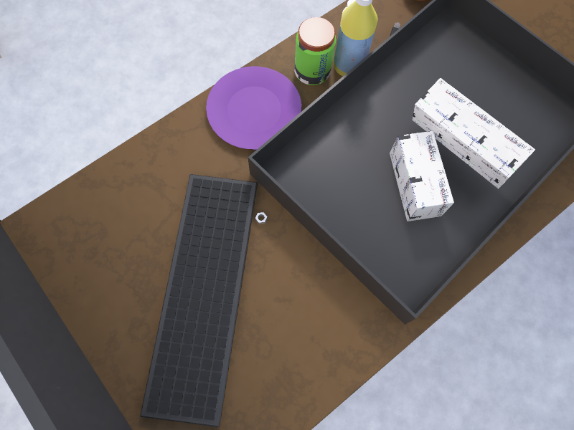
**How much distance separates the camera from the jar located at (314, 51)? Give it in millimeters. No need to be exact. Tell me briefly.**
Estimated at 945 mm.

**What's the camera depth reading for the box located at (420, 176)? Give it in millimeters. No need to be exact. Answer in a sentence.**
The camera is 903 mm from the box located at (420, 176).

**At what distance from the camera does the plate located at (252, 105) appear? Give it in millimeters. No need to be exact. Answer in a sentence.**
It's about 1027 mm away.

